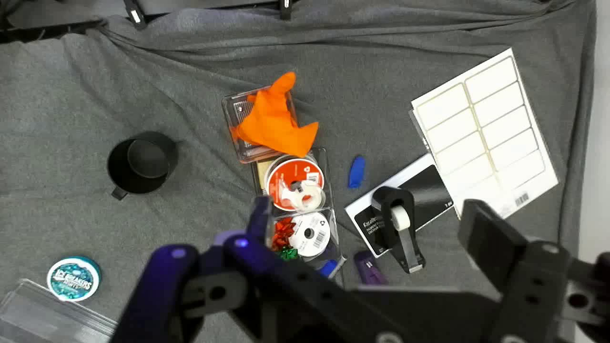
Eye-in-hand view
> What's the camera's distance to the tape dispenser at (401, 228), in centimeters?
57.8 cm.
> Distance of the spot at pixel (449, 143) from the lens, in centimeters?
66.2 cm.
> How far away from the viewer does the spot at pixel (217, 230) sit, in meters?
0.627 m.
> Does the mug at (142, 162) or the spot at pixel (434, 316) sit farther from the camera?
The mug at (142, 162).
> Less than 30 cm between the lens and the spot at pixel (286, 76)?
No.
